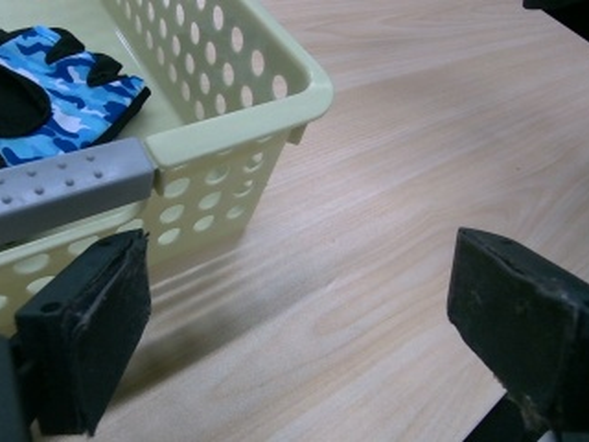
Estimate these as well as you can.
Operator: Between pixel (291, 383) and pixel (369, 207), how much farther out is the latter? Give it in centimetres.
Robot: 6.9
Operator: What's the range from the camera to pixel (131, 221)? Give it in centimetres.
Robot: 12.5
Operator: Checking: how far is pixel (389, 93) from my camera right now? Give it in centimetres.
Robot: 29.6
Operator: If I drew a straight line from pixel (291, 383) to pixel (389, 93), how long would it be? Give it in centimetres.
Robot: 22.2
